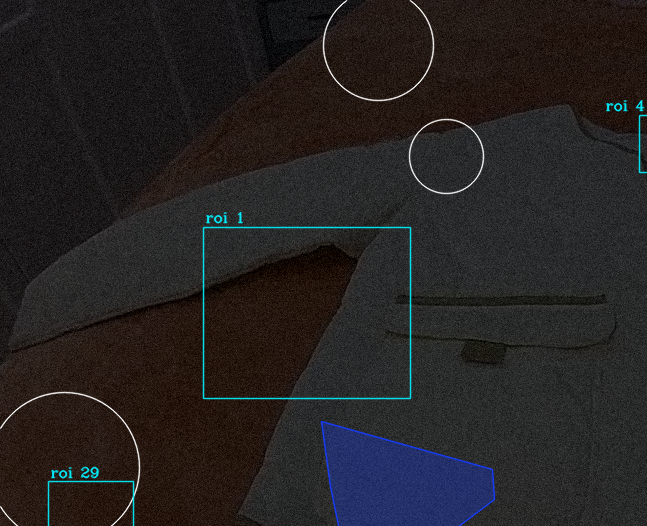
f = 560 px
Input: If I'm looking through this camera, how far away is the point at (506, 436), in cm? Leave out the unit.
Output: 30.4
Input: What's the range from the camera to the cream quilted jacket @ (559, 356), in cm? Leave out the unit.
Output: 34.3
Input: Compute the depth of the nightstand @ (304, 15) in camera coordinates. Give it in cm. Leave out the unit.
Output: 188.0
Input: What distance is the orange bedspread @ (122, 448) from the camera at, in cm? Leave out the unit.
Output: 39.4
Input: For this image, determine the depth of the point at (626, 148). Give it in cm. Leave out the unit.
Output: 55.1
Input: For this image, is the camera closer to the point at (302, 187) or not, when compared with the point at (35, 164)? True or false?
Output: true
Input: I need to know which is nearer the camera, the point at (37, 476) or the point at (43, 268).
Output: point at (37, 476)
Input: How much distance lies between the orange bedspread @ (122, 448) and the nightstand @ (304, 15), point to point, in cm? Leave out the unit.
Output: 179.6
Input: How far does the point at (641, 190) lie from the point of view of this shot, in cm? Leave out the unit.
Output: 48.2
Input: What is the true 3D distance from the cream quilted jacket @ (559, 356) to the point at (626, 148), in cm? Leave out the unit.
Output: 33.2
